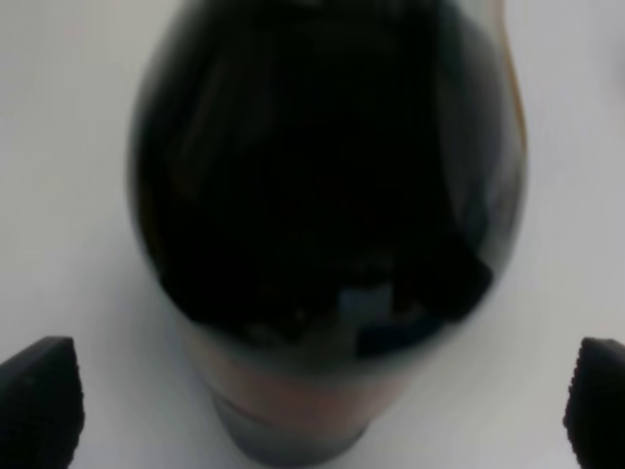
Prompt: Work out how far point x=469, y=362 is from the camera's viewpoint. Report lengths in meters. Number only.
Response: 0.249

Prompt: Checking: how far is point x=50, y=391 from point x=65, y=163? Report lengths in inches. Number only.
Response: 7.6

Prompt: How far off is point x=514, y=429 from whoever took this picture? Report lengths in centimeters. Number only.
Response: 24.0

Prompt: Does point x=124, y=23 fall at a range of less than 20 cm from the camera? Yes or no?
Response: no

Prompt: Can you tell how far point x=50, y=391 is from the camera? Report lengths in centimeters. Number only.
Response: 10.3

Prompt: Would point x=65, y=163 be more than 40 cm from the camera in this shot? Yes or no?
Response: no

